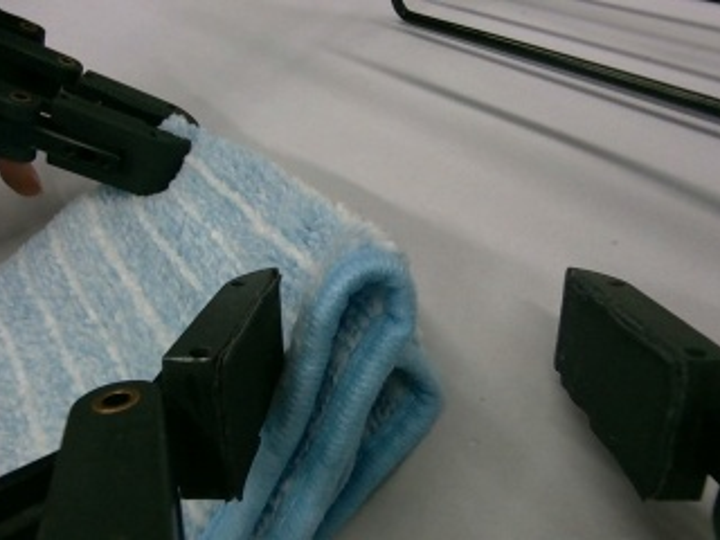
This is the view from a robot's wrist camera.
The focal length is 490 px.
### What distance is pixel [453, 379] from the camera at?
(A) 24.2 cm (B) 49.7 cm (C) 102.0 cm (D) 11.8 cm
(D)

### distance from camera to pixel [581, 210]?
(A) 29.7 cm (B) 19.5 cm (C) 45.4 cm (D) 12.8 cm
(D)

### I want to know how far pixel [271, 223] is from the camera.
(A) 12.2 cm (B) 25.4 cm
(A)

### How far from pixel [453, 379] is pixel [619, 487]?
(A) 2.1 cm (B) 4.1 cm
(B)

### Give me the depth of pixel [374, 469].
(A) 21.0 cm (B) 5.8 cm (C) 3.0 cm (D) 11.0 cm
(D)

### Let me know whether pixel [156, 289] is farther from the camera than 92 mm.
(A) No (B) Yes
(B)

